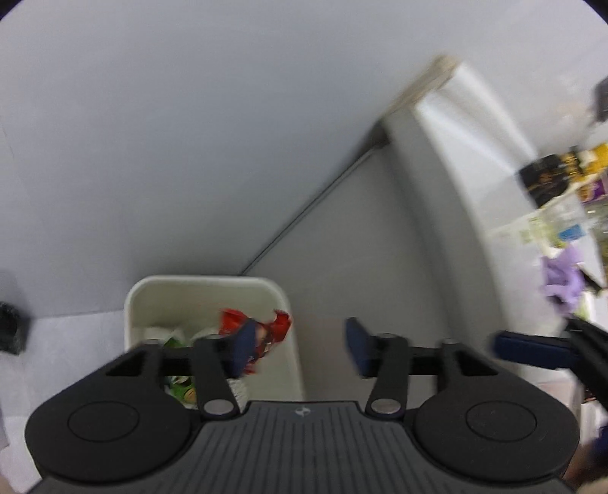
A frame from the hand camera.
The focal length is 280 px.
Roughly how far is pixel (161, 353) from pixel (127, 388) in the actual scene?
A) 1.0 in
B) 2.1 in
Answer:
A
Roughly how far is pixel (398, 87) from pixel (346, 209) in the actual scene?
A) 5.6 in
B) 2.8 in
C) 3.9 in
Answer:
A
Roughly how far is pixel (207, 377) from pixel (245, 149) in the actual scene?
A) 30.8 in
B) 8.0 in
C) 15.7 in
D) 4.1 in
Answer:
B
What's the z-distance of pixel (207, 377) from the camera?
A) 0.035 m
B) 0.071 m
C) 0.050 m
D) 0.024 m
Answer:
B
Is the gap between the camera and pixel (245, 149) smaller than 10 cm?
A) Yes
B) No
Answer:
B
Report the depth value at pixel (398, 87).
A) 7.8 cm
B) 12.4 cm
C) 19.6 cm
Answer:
C
